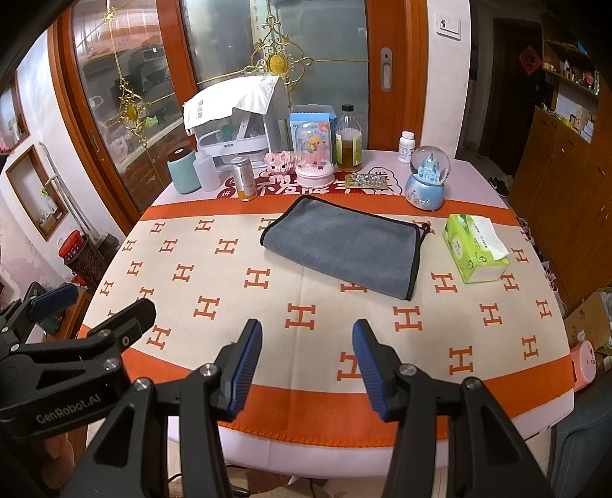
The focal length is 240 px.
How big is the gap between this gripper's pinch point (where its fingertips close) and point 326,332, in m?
0.23

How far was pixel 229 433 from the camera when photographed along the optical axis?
0.841 ft

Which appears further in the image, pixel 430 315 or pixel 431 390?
pixel 430 315

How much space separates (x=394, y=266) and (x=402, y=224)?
121 millimetres

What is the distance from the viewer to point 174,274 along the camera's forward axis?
455mm

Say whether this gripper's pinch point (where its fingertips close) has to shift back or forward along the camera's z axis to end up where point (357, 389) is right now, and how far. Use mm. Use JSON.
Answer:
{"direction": "forward", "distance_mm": 161}

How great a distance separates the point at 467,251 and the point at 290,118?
1.875 ft

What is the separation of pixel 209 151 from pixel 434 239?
0.69 m

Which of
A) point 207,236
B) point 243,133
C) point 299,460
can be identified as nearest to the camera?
point 299,460

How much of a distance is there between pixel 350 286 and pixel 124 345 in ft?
1.18

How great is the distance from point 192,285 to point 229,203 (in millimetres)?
266

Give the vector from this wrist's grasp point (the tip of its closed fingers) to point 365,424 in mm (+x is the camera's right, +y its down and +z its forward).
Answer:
(78, 181, 126)

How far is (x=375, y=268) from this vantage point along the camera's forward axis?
0.40m

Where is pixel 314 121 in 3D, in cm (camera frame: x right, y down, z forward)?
(2.1, -36.2, 51.9)

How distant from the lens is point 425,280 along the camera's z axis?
1.280 feet

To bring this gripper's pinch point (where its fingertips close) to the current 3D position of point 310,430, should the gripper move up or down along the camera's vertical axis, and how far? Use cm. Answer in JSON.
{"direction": "down", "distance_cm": 18.8}

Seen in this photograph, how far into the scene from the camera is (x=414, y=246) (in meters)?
0.42

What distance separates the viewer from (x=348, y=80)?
0.60m

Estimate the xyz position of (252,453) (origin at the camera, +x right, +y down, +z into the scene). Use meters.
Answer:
(-0.075, 0.262, 0.238)

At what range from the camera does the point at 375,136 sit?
731 millimetres

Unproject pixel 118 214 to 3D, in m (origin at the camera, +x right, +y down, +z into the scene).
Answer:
(-1.174, -0.304, 1.085)

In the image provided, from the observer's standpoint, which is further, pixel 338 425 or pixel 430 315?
pixel 430 315

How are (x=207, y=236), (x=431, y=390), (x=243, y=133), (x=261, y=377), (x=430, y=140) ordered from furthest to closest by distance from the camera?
(x=430, y=140), (x=243, y=133), (x=207, y=236), (x=261, y=377), (x=431, y=390)

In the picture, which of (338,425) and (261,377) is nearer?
(338,425)

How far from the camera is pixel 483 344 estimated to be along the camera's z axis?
29.6 centimetres

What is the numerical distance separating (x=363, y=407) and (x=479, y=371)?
200 mm

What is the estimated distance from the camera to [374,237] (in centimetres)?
45.5
